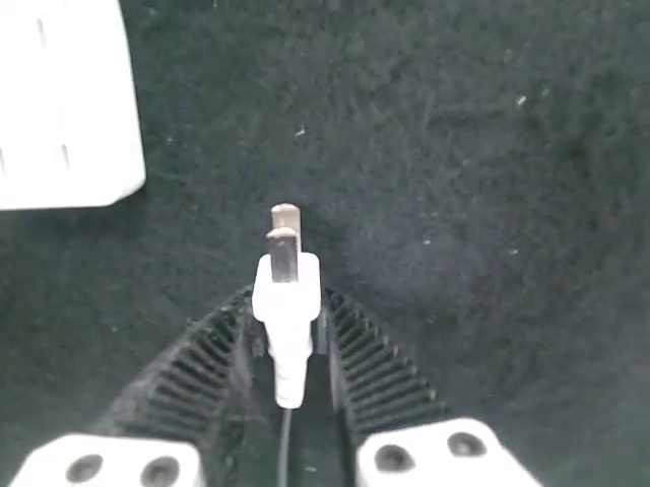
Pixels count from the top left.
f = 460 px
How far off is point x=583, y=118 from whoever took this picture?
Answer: 0.111 m
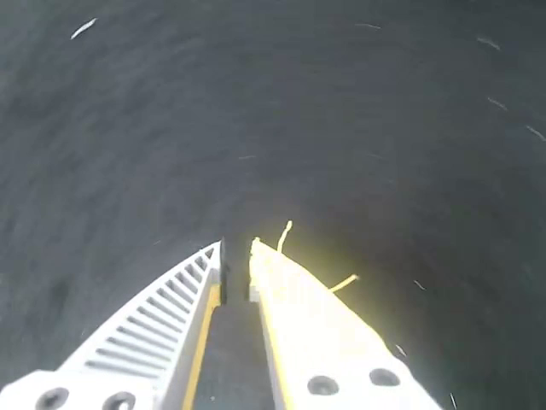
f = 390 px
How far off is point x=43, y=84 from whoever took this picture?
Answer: 0.234 m
